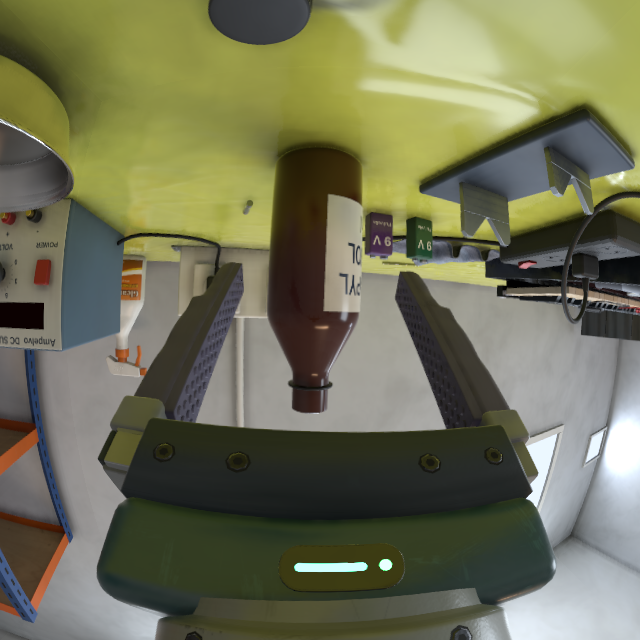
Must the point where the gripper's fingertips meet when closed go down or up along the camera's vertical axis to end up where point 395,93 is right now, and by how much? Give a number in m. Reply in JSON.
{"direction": "up", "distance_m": 0.083}

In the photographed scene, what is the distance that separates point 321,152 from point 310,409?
16.0 cm

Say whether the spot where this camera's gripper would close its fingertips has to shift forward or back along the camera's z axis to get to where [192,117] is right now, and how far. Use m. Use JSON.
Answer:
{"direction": "back", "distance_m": 0.027}

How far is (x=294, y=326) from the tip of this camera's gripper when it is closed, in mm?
34

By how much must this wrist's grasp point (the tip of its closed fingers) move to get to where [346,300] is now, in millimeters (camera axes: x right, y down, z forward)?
(15, 9, 20)

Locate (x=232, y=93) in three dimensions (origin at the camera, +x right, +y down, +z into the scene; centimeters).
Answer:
(-4.1, -10.7, 12.3)

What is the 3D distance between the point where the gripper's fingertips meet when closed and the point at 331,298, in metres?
0.018

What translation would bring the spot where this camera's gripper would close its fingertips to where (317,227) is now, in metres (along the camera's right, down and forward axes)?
(-0.002, -0.032, 0.011)

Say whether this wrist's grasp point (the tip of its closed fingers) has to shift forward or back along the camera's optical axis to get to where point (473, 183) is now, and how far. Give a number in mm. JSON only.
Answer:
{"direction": "forward", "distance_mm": 28}

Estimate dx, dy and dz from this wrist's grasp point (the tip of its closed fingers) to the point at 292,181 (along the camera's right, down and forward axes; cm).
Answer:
(-1.7, -6.2, 1.4)

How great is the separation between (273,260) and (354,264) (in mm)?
49

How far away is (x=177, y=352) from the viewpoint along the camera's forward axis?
96 mm

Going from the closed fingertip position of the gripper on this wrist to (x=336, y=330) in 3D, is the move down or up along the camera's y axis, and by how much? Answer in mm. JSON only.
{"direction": "down", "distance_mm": 27}

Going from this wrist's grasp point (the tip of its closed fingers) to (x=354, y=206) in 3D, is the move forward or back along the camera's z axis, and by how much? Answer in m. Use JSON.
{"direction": "forward", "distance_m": 0.021}

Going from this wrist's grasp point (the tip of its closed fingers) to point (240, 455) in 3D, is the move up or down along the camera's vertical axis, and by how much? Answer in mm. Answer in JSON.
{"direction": "down", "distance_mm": 46}

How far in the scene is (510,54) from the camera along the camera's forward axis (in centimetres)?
7.8

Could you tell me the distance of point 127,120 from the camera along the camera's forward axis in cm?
13.2

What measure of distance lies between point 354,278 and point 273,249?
0.052 m

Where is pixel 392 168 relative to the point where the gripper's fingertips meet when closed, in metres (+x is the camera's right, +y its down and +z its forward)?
(0.050, -0.086, 0.040)

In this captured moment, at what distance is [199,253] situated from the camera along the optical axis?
0.534 meters
